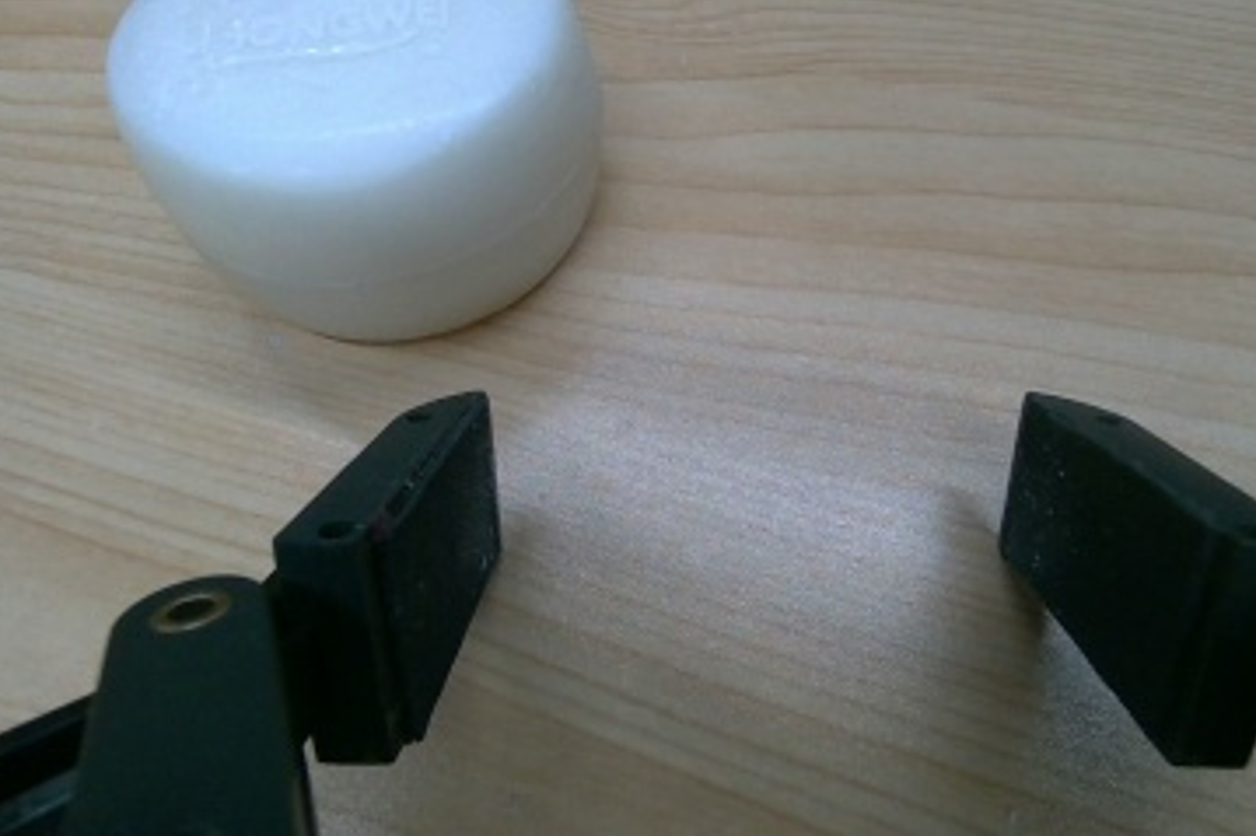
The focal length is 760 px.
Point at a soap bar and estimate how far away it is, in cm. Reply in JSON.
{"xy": [362, 138], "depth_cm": 9.3}
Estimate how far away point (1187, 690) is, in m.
0.064
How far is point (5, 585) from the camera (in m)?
0.102
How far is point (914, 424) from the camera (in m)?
0.114
